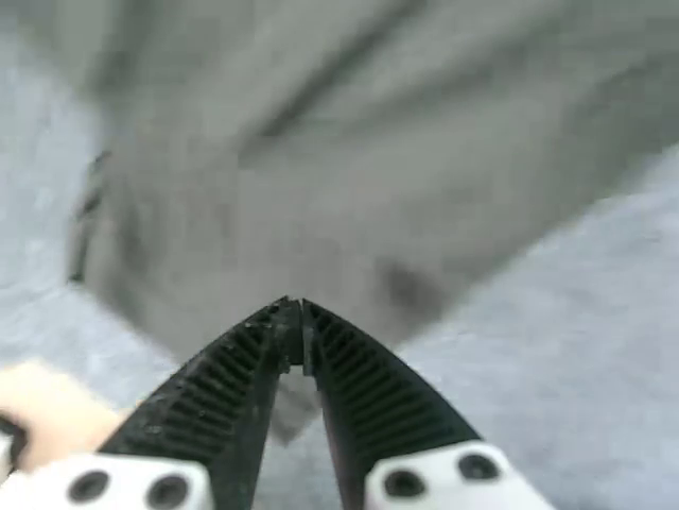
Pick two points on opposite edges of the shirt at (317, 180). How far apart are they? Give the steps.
Physical size: about 19.1 cm
Opposite edges: (90, 180), (620, 180)
Size in the image = 620 - 90 = 530 px
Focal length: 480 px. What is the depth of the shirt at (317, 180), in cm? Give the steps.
Depth = focal length * physical size / size in the image = 480 * 19.1 / 530 = 17.3 cm
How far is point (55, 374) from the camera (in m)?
0.19
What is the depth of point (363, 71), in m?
0.16
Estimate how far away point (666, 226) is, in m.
0.19
